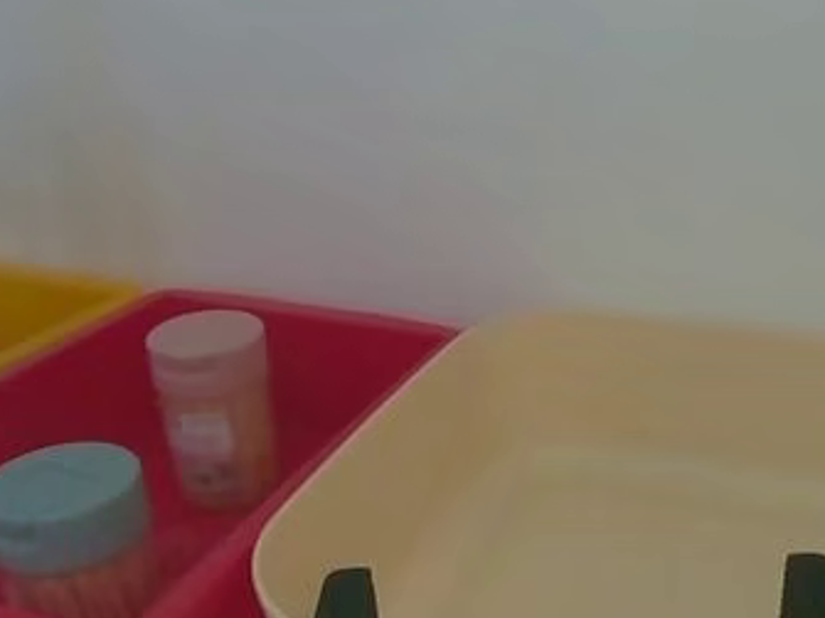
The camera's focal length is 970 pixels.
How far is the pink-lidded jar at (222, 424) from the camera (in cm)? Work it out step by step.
Real size ≈ 8.7 cm
Edge pixels: (200, 314), (238, 505)
Size in the image = √((238 − 200)² + (505 − 314)²) = 195 px
Distance = focal length × real size / size in the image = 970 × 8.7 / 195 = 43.3 cm
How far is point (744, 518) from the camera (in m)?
0.437
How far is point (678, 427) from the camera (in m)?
0.464
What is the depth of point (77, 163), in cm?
51.4
